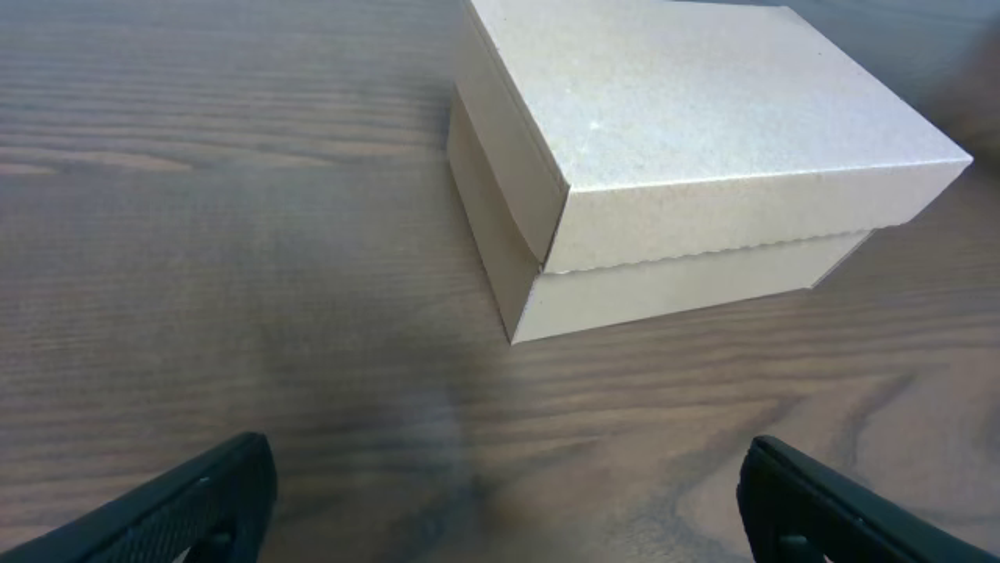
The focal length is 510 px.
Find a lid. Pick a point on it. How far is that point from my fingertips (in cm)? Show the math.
Where the fingertips would meet: at (498, 461), depth ≈ 9.5 cm
Lid: at (689, 132), depth ≈ 18.8 cm
Forward = object depth - fingertip depth = 18.8 - 9.5 = 9.3 cm
Right of the fingertips ≈ 7.0 cm
Down from the fingertips ≈ -8.9 cm
Total distance = √(forward² + right² + down²) = √(9.3² + 7.0² + (-8.9)²) = 14.7 cm
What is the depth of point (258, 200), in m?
0.266
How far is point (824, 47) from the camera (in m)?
0.261
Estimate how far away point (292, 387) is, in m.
0.210
